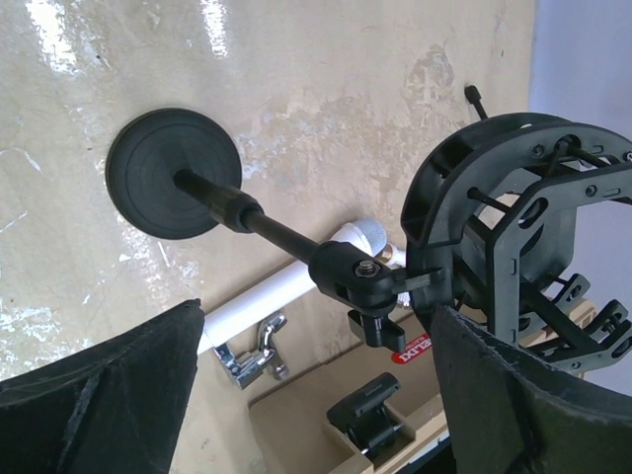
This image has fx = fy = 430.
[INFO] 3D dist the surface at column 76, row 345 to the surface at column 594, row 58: 686 mm.
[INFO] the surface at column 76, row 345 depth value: 366 mm.
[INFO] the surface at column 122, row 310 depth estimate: 379 mm.
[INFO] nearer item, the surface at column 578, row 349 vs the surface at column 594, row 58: The surface at column 578, row 349.
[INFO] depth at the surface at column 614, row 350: 153 mm.
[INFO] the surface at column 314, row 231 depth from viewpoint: 466 mm.
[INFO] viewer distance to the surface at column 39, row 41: 295 mm.
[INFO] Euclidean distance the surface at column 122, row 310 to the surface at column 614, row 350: 362 mm.
